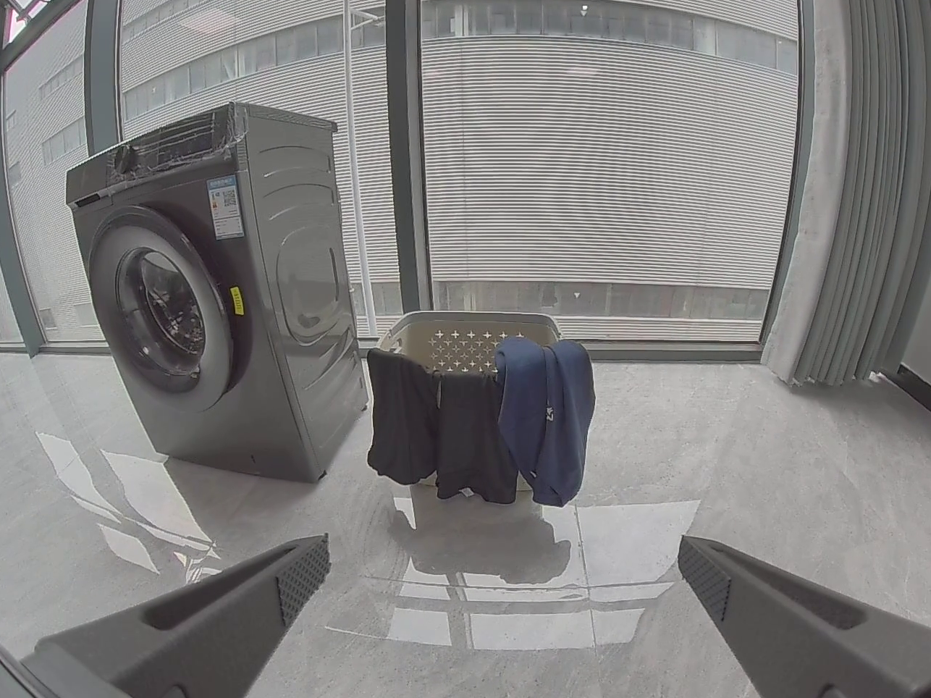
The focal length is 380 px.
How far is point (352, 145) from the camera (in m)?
1.172
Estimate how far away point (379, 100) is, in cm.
110.8
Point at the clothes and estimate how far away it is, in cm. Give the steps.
Pixel: (479, 426)
Endpoints: (438, 437), (503, 438)
Size in pixels = √((503 - 438)² + (438 - 437)²) = 65 px
Real size ≈ 12.3 cm
Distance from the camera = focal length × real size / size in pixels = 380 × 12.3 / 65 = 71.9 cm
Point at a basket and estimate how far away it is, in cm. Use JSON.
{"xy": [465, 339], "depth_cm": 93.8}
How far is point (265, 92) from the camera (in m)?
1.086
